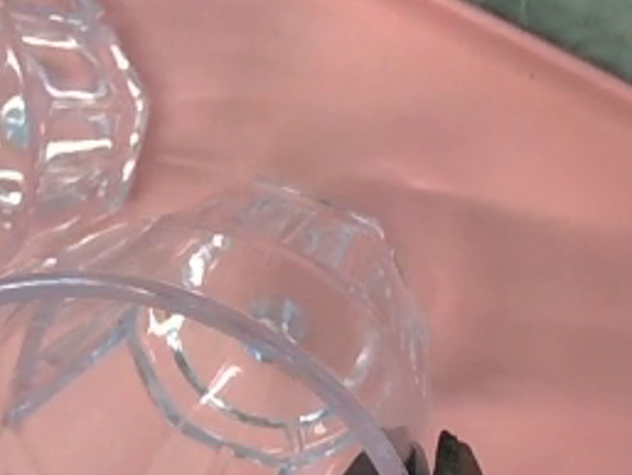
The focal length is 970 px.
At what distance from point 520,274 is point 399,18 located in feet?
0.208

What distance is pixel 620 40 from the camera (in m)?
0.210

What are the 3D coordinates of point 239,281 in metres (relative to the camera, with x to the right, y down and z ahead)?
(-0.018, 0.011, 0.236)

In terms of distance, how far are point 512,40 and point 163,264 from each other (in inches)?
3.86

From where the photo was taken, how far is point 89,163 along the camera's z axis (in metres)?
0.244

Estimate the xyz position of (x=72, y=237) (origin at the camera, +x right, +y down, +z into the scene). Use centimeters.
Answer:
(-6.0, 0.1, 25.2)

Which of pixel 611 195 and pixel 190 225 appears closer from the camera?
pixel 611 195

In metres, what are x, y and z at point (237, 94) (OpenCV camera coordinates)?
(-0.018, -0.033, 0.235)

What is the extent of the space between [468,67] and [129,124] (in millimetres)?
83

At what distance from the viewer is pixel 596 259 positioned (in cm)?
21.5

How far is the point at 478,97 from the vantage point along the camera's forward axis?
8.58 inches

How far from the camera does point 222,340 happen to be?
23.8 centimetres

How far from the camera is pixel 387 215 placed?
22.9cm

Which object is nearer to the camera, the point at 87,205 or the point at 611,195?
the point at 611,195

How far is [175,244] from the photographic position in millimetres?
241

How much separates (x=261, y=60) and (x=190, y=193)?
37 millimetres

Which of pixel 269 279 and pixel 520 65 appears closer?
pixel 520 65

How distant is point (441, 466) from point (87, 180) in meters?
0.146

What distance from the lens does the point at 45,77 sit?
24.1 cm

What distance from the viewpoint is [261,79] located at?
9.16 inches

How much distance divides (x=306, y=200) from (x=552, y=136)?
0.059 metres
